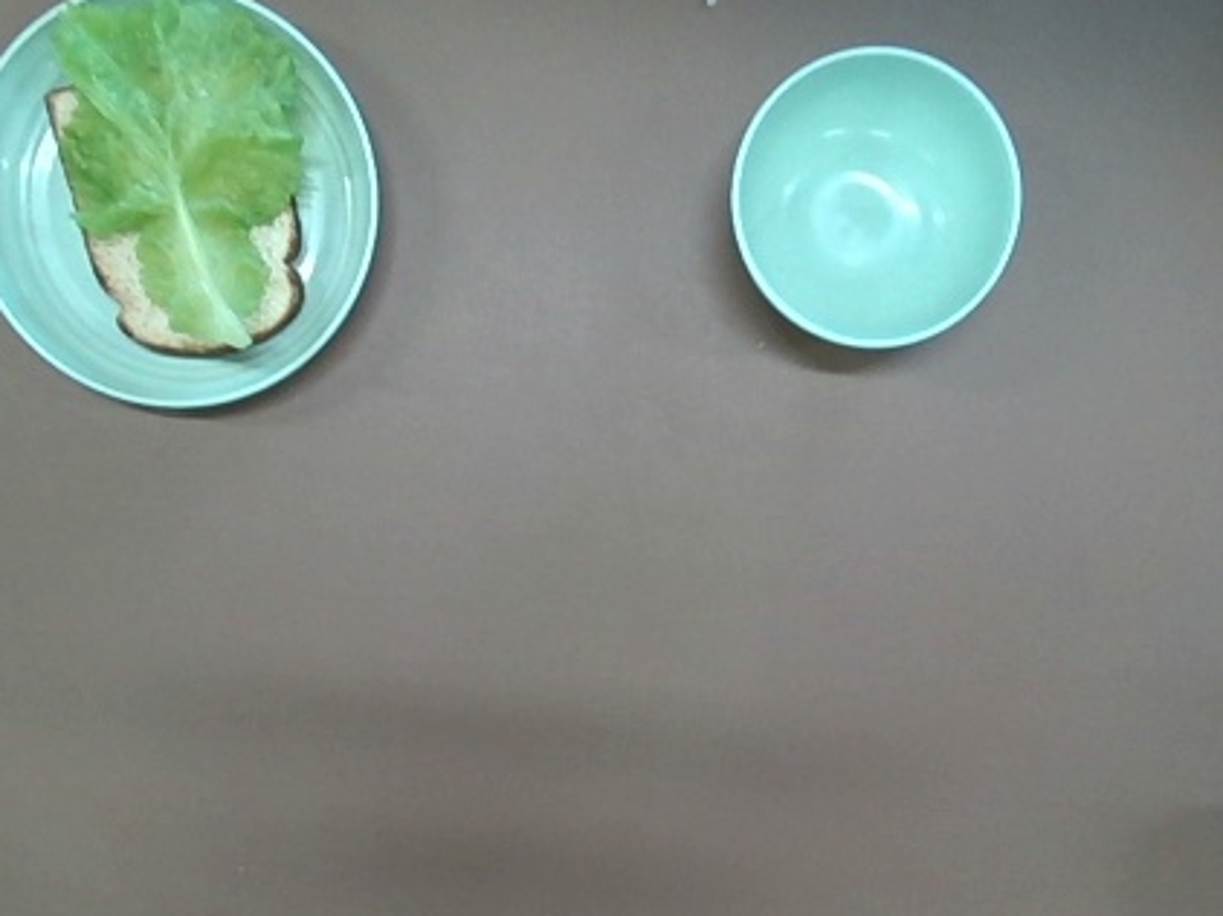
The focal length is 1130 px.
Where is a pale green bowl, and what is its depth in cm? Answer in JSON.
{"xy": [876, 175], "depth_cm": 54.6}
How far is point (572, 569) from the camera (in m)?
0.587
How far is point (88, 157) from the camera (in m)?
0.531
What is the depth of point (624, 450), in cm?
58.0
